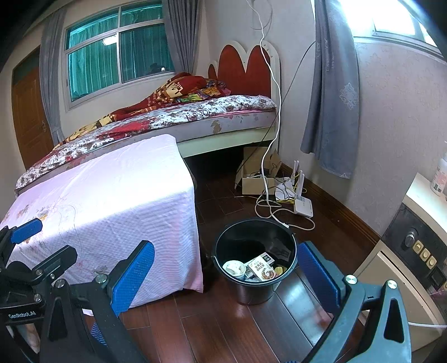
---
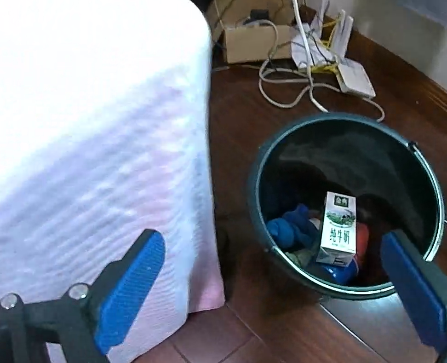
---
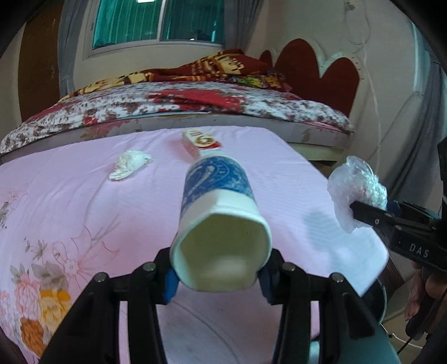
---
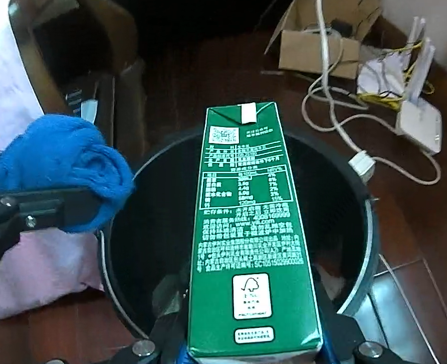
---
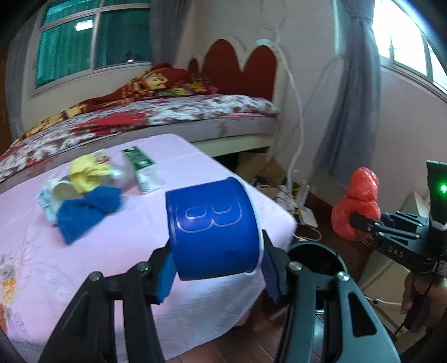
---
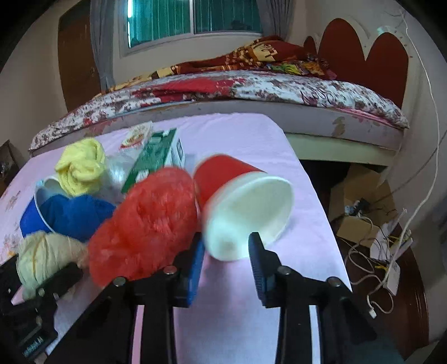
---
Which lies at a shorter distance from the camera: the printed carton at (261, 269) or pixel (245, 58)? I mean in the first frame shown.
the printed carton at (261, 269)
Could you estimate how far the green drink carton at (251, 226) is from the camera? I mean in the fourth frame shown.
0.103 m
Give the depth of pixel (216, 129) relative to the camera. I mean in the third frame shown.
0.489 m
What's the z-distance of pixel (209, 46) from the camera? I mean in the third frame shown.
1.440 m
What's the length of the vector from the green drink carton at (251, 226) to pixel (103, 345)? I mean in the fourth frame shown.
0.460 m
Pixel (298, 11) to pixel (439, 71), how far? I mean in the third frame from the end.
0.452 m
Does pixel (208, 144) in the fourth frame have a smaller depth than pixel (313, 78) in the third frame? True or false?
true
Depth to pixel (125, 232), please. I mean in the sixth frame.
0.087 m
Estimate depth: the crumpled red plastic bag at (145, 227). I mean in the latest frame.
0.090 m
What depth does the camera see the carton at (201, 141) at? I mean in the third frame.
0.344 m
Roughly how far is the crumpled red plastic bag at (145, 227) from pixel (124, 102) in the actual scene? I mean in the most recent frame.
0.532 m
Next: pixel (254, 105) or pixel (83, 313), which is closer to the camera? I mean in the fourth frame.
pixel (254, 105)
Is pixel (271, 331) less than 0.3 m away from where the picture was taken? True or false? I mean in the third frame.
true
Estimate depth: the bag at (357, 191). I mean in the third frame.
0.130 m
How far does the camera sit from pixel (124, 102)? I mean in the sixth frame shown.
0.422 m
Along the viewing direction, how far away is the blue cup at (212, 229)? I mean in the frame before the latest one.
0.094 m
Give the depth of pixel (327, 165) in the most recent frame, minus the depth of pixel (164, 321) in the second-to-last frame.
0.686 m
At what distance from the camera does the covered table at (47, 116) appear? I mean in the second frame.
0.104 m
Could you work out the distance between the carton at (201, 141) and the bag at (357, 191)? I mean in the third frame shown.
0.295 m
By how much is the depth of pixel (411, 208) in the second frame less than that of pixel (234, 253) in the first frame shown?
0.255 m
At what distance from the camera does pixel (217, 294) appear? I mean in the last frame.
0.114 m
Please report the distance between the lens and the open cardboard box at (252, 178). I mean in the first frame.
1.005 m
